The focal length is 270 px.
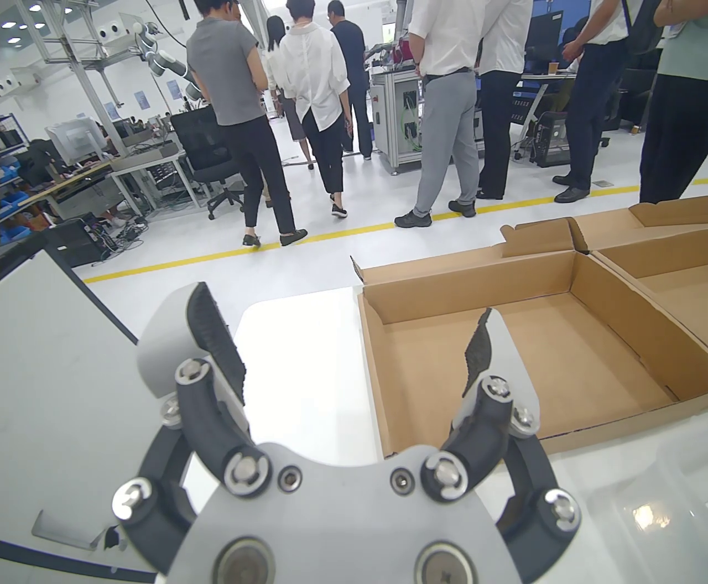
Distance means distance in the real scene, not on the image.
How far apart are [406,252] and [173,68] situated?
306.1 centimetres

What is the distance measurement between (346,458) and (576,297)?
0.389 m

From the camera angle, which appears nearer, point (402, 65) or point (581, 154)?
point (581, 154)

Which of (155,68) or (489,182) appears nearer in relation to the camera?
(489,182)

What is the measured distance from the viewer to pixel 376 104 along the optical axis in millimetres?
2811

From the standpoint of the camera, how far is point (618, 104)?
8.461ft

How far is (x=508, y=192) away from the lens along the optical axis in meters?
2.179

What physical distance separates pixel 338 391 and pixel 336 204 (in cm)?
213.4

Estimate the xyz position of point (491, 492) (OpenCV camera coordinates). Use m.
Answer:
(0.132, 0.177, 0.228)

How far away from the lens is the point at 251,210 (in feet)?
6.642

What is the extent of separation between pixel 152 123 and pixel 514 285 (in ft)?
16.224

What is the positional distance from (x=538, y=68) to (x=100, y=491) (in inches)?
147.84

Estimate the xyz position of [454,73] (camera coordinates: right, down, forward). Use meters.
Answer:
(0.589, -1.202, 1.354)

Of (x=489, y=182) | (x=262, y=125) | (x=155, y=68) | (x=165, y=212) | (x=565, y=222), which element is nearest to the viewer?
(x=565, y=222)

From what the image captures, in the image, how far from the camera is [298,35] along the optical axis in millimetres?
1566

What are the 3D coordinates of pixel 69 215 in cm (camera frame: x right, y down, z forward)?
(-296.9, -87.2, 263.6)

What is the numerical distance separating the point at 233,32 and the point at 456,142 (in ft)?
4.790

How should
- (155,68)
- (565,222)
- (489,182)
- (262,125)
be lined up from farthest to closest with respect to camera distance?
(155,68) > (489,182) > (262,125) > (565,222)

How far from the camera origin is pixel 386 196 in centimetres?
252.9

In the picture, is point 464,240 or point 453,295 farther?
point 464,240

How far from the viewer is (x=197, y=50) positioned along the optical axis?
1.379 metres

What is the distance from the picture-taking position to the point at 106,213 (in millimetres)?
3208

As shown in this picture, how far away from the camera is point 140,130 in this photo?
135.35 inches
